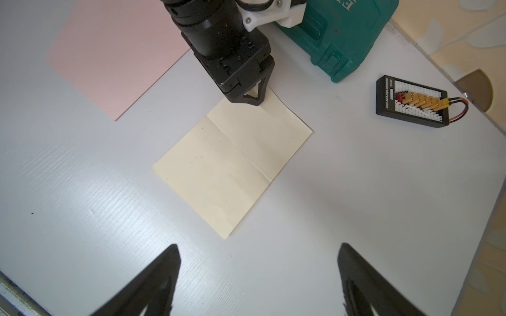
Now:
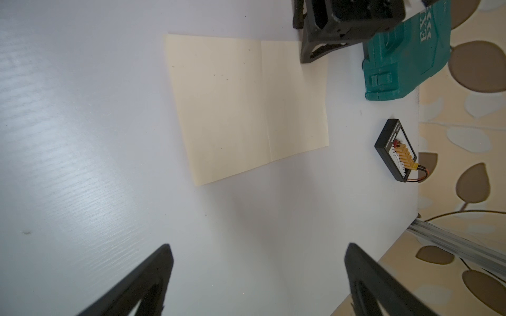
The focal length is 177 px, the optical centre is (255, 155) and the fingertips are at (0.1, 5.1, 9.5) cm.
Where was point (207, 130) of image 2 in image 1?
[206, 194]
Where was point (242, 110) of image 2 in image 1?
[222, 165]
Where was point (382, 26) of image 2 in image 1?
[257, 58]
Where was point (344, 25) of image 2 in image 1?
[230, 81]
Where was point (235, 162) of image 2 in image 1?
[239, 202]
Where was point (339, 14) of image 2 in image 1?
[222, 80]
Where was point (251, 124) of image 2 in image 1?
[235, 169]
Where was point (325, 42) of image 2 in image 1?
[243, 92]
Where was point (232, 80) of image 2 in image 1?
[203, 152]
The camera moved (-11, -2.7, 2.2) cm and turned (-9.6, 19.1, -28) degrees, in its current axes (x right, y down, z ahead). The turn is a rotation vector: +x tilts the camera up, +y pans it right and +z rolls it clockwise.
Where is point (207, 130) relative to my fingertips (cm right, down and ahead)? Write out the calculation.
Match in image 1: (206, 194)
Lens distortion: small
Corrected for the turn = (206, 194) rotated by (9.6, -19.1, 28) degrees = (128, 121)
Parallax in x = 128 - 207 = -79 px
Pixels from centre = 128 - 255 = -127 px
Depth = (focal length * move right - pixels from centre * move ahead) / parallax = (177 * (-11) - (-127) * 2.2) / (-79) = (-1947 - (-279.4)) / (-79) = -1667.6 / (-79) = 21.1 cm
Right of the camera ~ -5.7 cm
Down from the camera ~ -2.8 cm
From the fingertips = (right, down, depth) - fingertips = (-5.7, -2.8, 21.1) - (0.1, 5.1, 9.5) = (-5.8, -7.9, 11.6) cm
Between the fingers? no
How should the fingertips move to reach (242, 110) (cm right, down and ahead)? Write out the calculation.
Match in image 1: (222, 165)
Lens distortion: small
Corrected for the turn = (222, 165) rotated by (9.6, -19.1, 28) degrees = (162, 101)
Parallax in x = 162 - 242 = -80 px
Pixels from centre = 162 - 255 = -93 px
Depth = (focal length * move right - pixels from centre * move ahead) / parallax = (177 * (-11) - (-93) * 2.2) / (-80) = (-1947 - (-204.6)) / (-80) = -1742.4 / (-80) = 21.8 cm
Right of the camera ~ -1.6 cm
Down from the camera ~ -5.1 cm
From the fingertips = (right, down, depth) - fingertips = (-1.6, -5.1, 21.8) - (0.1, 5.1, 9.5) = (-1.7, -10.2, 12.3) cm
Between the fingers? no
